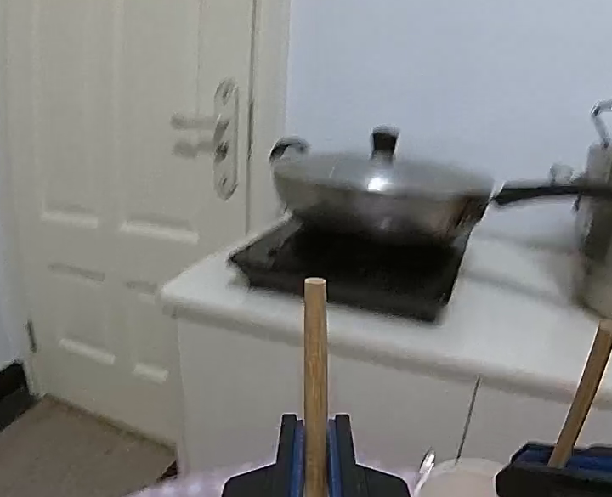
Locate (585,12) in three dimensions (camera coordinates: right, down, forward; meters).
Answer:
(0.494, -0.438, 0.782)

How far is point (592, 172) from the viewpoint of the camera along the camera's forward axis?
63.7cm

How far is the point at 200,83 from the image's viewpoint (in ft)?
3.583

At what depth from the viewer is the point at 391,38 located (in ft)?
3.045

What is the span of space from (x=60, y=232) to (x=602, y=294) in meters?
1.331

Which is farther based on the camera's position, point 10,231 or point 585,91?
point 10,231

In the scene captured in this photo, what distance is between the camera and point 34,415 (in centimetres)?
154.3

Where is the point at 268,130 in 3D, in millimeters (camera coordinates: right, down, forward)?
(-78, -244, 1064)

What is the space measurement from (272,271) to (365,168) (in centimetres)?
19.4

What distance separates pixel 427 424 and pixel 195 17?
0.935 meters

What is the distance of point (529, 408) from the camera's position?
0.512 metres

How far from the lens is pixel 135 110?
117.3 centimetres

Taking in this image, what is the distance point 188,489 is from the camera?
41.9cm

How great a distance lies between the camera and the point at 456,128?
0.935m

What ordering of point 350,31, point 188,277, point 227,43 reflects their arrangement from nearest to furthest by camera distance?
point 188,277
point 350,31
point 227,43

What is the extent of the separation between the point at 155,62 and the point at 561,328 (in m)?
0.992

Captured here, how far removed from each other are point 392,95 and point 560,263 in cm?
43.7

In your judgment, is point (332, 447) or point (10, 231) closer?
point (332, 447)

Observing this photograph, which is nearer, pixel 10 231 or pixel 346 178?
pixel 346 178

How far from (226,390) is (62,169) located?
0.952 meters

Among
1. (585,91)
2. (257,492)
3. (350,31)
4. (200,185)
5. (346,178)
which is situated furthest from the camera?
(200,185)

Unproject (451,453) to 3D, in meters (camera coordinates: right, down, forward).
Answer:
(0.170, 0.236, 0.562)

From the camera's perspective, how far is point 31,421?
1503mm
